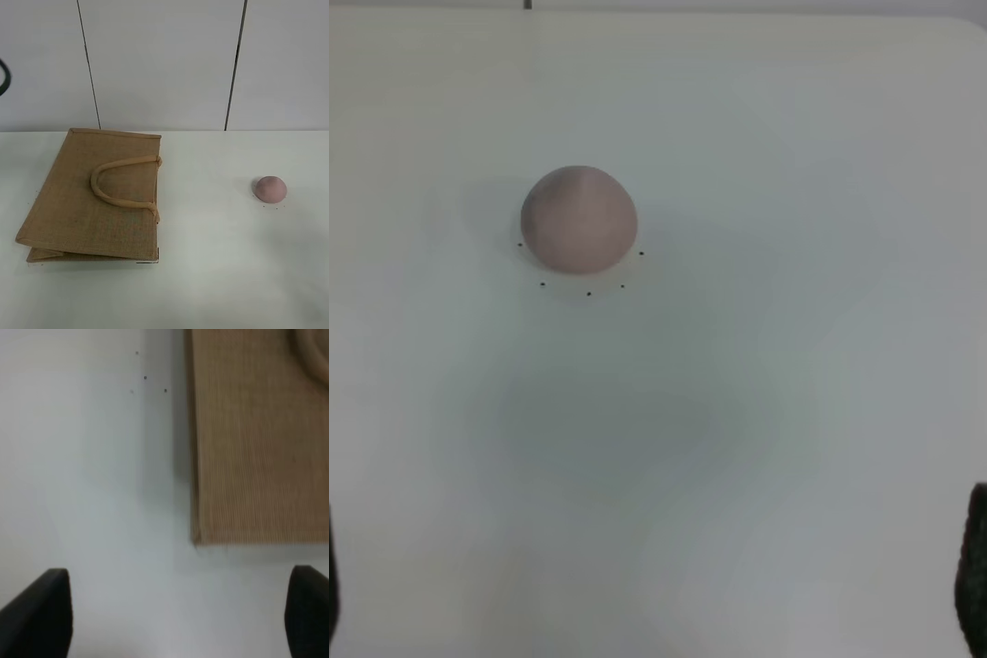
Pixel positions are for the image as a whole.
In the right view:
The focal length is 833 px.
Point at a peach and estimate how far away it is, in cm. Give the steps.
Pixel: (580, 217)
Endpoints: (520, 220), (636, 220)
Size in the image = 636 - 520 = 116 px
Physical size ≈ 6.9 cm
Distance from the camera = focal length × physical size / size in the image = 833 × 6.9 / 116 = 49.5 cm
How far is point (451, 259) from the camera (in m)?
0.52
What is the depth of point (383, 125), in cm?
59.6
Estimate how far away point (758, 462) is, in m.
0.43
